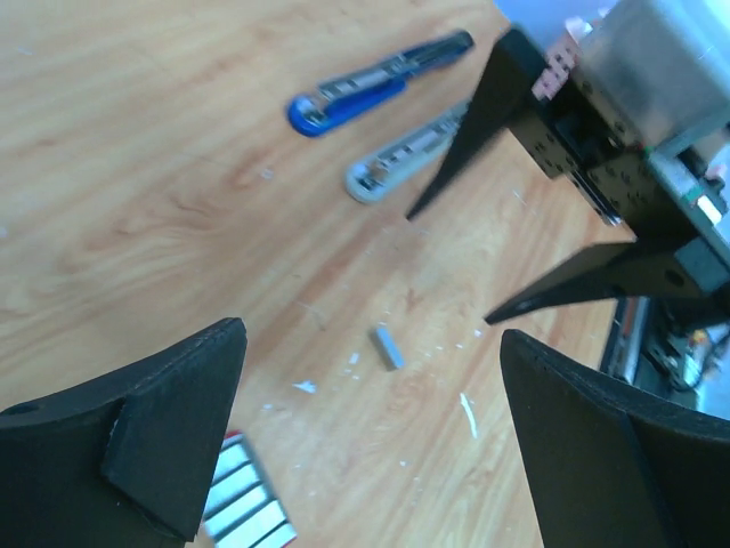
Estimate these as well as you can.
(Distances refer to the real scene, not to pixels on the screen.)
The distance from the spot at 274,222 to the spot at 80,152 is 12.7cm.
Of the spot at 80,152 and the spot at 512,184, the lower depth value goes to the spot at 80,152.
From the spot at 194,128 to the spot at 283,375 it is 18.7cm.
